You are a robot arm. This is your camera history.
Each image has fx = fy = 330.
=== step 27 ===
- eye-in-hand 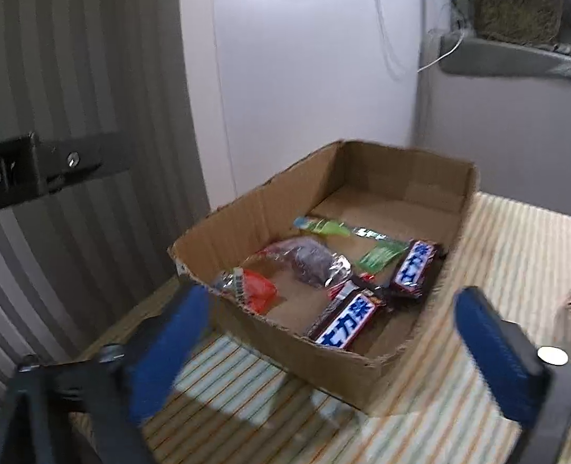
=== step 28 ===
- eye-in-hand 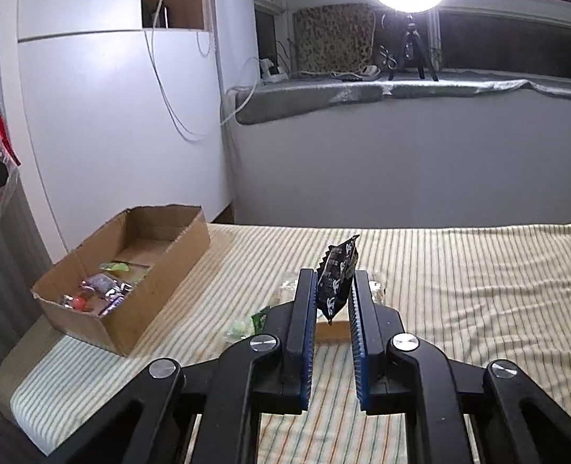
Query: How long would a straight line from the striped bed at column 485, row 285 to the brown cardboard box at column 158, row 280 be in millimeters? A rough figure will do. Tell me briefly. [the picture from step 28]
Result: 378 mm or so.
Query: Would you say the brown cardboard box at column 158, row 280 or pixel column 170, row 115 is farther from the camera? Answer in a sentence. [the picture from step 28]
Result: Pixel column 170, row 115 lies farther out.
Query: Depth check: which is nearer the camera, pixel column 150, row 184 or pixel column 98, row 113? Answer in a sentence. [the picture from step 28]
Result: The nearer one is pixel column 98, row 113.
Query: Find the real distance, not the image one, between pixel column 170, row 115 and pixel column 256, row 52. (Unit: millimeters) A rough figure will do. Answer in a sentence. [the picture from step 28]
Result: I'd say 537 mm.
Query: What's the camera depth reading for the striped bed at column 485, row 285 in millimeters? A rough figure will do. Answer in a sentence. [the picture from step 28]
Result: The striped bed at column 485, row 285 sits about 319 mm away.
